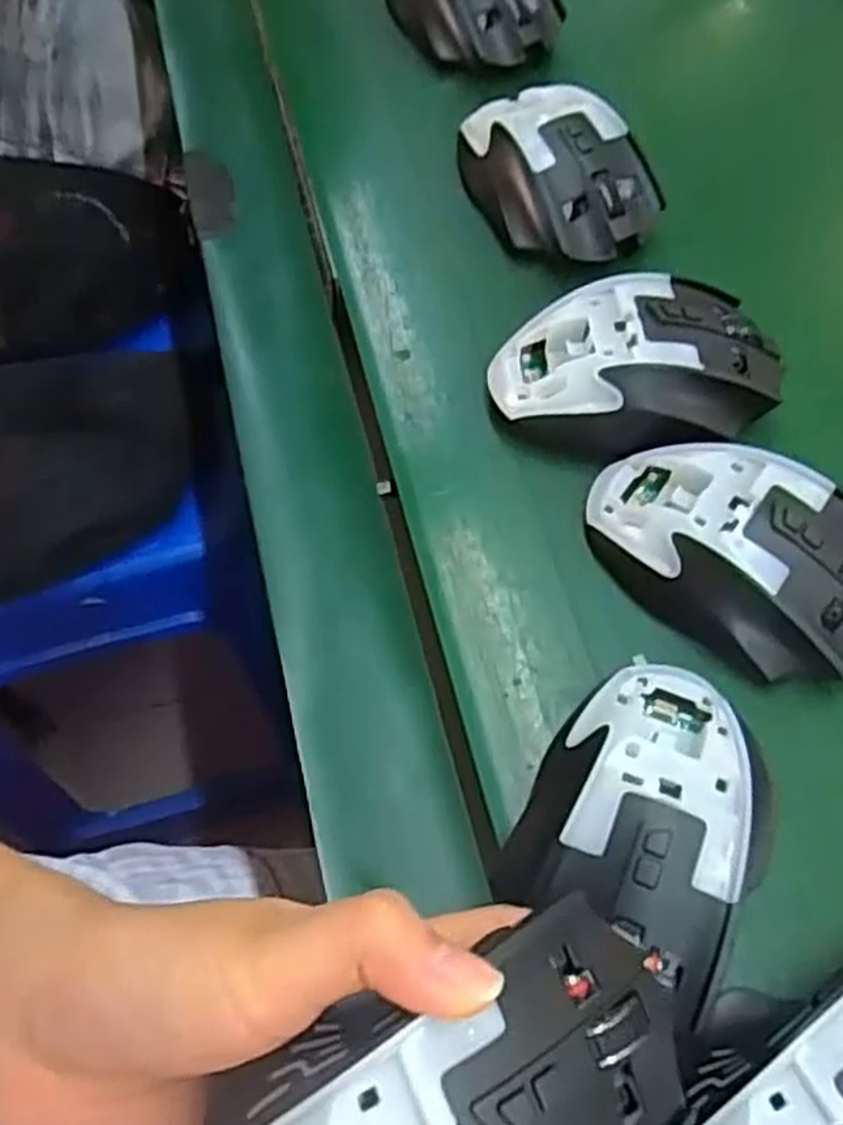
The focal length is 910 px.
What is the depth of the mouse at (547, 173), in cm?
42.7
